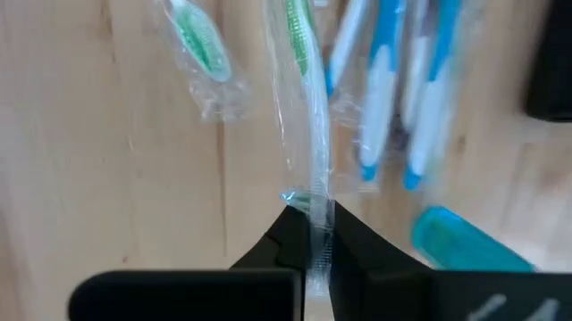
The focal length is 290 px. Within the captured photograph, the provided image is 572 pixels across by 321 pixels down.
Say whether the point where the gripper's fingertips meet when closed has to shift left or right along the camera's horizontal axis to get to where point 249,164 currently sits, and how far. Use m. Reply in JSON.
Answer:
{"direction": "left", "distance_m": 0.029}

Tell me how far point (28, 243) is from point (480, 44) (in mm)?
250

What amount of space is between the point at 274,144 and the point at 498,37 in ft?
0.47

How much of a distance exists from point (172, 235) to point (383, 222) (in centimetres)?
12.3

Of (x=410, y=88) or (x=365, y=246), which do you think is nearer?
(x=365, y=246)

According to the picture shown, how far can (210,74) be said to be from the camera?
0.13 meters

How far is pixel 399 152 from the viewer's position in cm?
16.2

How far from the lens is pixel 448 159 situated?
18.0 centimetres

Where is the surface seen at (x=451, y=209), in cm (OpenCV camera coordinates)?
(11.1, 3.3, 19.4)

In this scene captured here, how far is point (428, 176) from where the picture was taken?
0.18 meters

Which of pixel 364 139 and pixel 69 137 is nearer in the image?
pixel 69 137

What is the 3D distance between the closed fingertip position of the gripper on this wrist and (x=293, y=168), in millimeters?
48

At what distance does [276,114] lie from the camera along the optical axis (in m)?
0.14

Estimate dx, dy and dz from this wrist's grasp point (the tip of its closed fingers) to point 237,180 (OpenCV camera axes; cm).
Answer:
(-3.5, -0.9, 3.8)

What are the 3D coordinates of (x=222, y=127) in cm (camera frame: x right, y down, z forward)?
(-3.0, -1.6, 13.7)

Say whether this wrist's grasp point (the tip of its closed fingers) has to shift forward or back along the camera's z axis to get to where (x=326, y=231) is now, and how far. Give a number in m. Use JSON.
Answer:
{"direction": "back", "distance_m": 0.024}

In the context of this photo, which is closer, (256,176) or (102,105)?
(102,105)

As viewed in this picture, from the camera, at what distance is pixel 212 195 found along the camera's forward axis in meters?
0.15

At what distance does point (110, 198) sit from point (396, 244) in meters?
0.17

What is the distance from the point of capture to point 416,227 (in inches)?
7.37

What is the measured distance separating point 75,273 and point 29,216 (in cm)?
3.5

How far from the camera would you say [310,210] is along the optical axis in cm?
9.3

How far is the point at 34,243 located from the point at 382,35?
0.604ft

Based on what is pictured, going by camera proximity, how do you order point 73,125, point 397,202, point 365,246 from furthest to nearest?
point 397,202, point 73,125, point 365,246

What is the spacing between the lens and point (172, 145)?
13.4 centimetres

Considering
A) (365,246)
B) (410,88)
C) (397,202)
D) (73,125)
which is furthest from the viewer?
(397,202)

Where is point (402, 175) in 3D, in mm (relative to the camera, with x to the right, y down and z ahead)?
(69, 8, 172)
